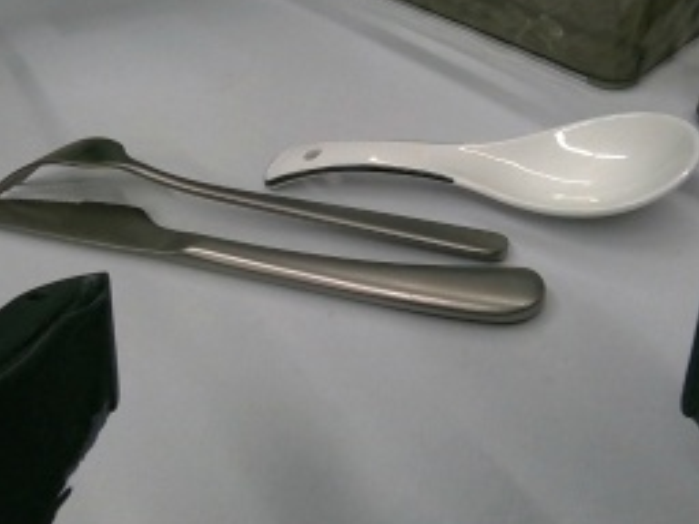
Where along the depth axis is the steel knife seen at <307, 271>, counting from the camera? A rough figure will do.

Approximately 17 cm

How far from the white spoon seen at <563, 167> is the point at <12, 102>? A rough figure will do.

Approximately 25 cm

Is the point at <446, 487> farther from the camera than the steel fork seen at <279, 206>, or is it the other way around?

The steel fork seen at <279, 206>

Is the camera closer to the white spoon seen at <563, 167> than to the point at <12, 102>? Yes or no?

Yes

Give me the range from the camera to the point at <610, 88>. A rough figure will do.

Approximately 22 cm

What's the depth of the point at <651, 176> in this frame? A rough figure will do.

Approximately 16 cm

